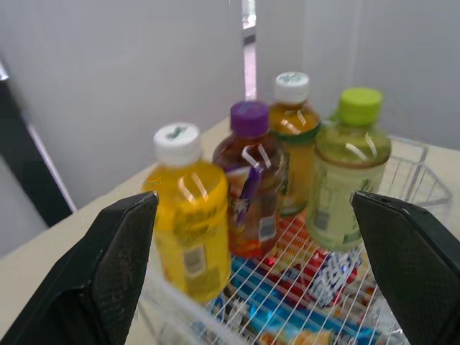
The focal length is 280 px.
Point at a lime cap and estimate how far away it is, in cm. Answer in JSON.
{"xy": [360, 104], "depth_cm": 20.6}
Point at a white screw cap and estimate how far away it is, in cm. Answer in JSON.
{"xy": [176, 141], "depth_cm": 18.1}
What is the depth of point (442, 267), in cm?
6.1
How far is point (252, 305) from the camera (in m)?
0.29
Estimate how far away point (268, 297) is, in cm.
29.3
